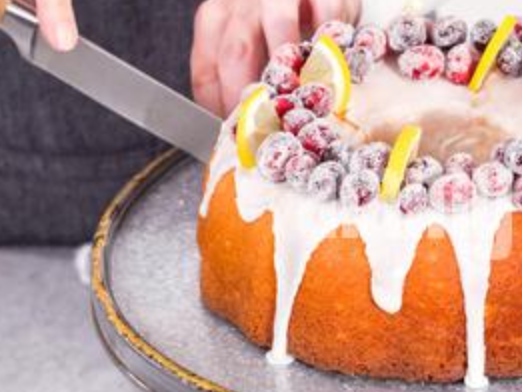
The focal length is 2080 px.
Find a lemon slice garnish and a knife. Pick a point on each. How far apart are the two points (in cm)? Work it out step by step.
Lemon slice garnish: pixel (255, 125), depth ≈ 101.3 cm
Knife: pixel (109, 81), depth ≈ 104.5 cm
Offset in the image plane ≈ 7.9 cm
Depth offset = 104.5 − 101.3 = 3.2 cm
Distance = √(offset in the image plane² + depth offset²) = √(7.9² + 3.2²) = 8.5 cm
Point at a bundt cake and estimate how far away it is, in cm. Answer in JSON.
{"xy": [443, 205], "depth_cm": 95.9}
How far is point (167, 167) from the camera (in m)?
1.134
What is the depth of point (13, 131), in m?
1.294
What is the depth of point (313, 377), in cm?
98.3
